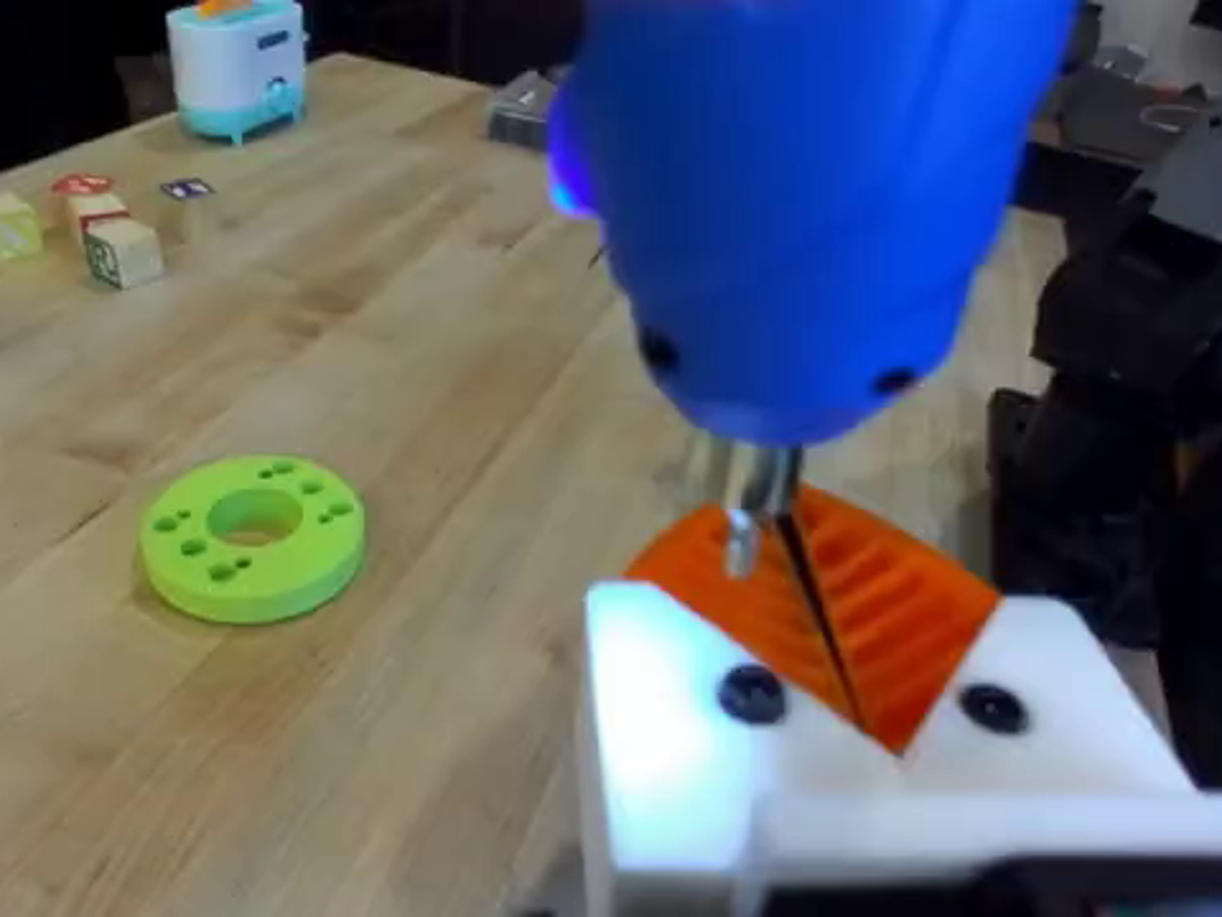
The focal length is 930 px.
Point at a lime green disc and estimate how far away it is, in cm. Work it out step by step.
Pixel: (255, 523)
Edges: (141, 540), (362, 540)
Size in pixels = 362 - 141 = 221 px
Actual size ≈ 8.6 cm
Distance = focal length * actual size / size in pixels = 930 * 8.6 / 221 = 36.2 cm
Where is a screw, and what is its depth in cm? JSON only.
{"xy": [752, 699], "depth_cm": 11.6}
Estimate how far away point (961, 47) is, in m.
0.070
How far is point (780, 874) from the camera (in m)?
0.092
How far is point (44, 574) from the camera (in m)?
0.373
